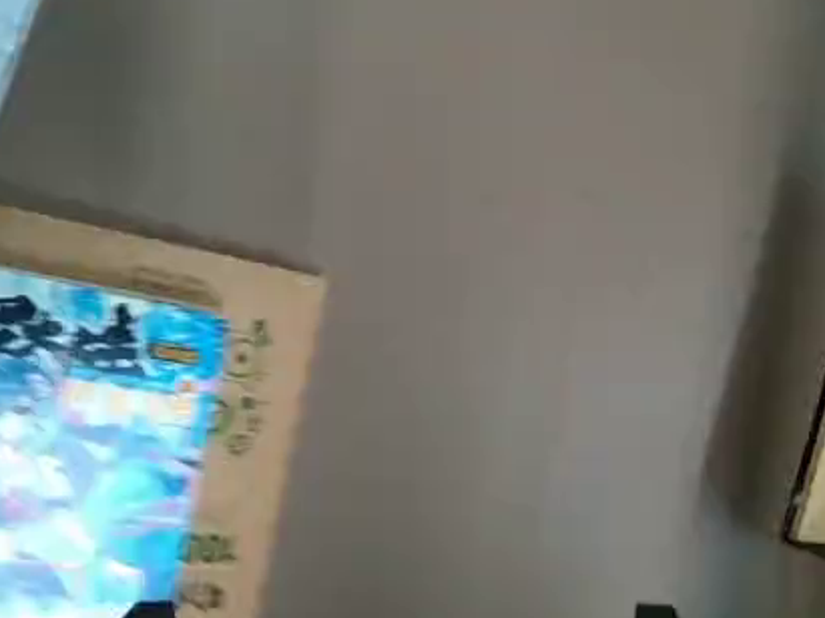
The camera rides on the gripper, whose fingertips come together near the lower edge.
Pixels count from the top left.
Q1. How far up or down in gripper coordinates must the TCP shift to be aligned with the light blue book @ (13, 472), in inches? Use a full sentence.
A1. In the end effector's frame, the vertical correction needed to align with the light blue book @ (13, 472) is 0.8 in down.

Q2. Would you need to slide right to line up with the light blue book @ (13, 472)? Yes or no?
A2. No

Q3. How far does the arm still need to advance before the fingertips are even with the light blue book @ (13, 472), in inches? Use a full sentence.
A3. Along the gripper's pointing direction, the light blue book @ (13, 472) lies ahead of the fingertips by 7.0 in.

